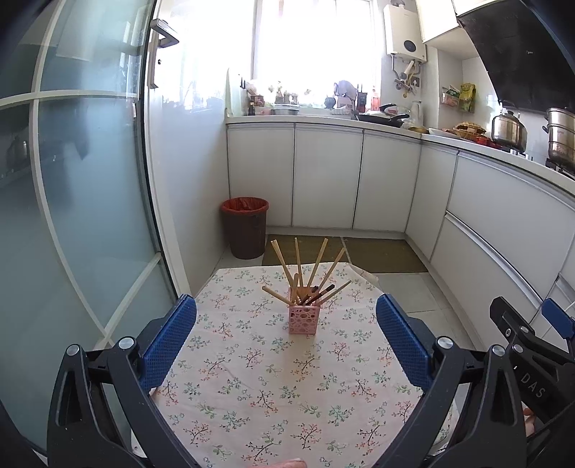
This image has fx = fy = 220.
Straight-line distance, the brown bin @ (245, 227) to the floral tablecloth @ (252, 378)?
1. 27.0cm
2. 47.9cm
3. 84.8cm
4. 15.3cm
3
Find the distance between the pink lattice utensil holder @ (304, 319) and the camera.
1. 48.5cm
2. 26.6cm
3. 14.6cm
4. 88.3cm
1
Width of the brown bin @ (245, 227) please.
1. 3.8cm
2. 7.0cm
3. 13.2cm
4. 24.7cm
4
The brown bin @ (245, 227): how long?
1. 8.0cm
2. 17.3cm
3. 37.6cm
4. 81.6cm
3
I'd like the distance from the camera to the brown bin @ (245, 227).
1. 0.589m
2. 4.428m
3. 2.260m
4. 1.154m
4
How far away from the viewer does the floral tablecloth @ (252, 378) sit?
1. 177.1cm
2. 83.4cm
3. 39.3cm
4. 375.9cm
3
